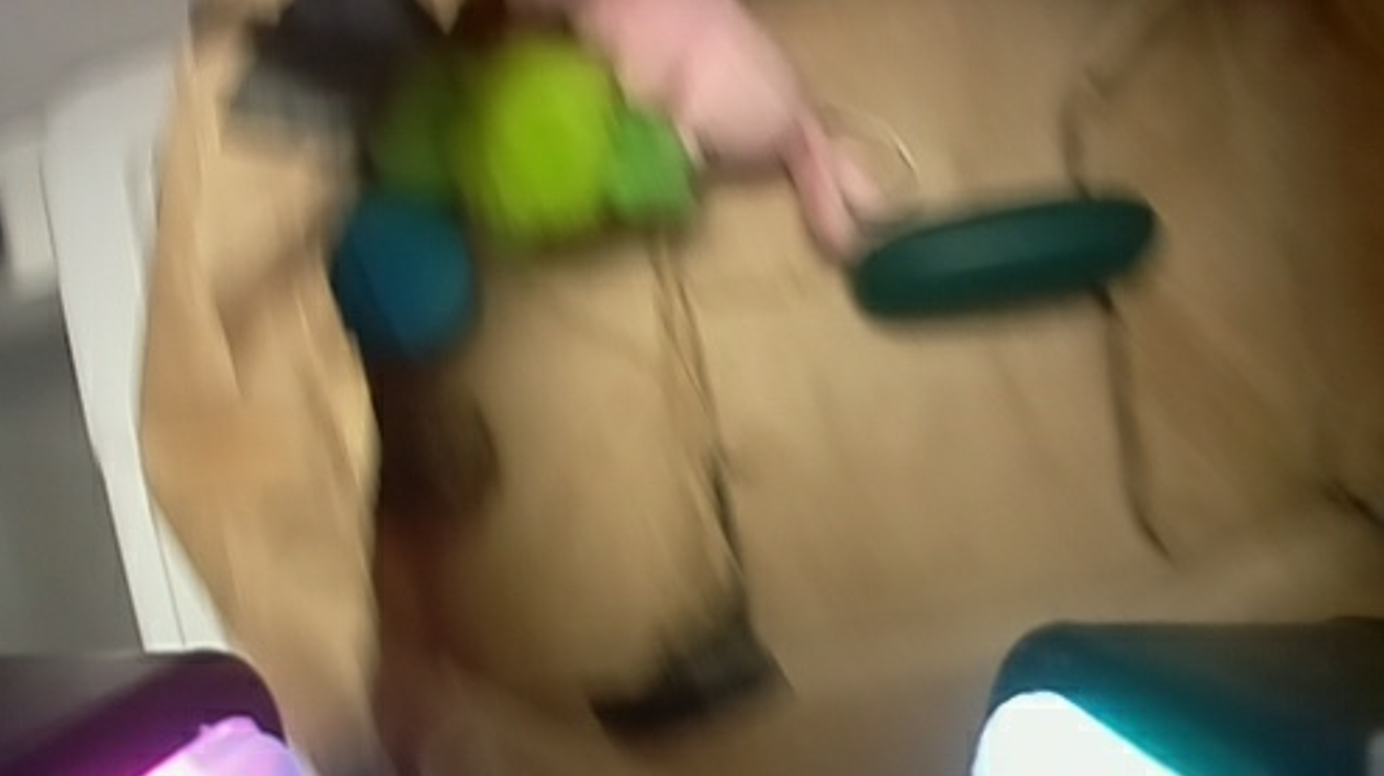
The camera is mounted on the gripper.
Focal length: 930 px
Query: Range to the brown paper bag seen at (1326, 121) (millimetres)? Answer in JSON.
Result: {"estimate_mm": 215}
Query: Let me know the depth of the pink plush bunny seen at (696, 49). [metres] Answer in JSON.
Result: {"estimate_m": 0.200}
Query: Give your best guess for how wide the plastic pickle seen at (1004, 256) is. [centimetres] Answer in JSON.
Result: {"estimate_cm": 2.3}
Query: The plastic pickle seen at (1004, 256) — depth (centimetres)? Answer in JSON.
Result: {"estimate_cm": 20.8}
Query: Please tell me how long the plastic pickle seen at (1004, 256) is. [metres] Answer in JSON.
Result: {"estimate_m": 0.069}
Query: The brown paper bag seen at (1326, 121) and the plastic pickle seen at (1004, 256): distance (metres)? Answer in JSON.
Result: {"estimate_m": 0.095}
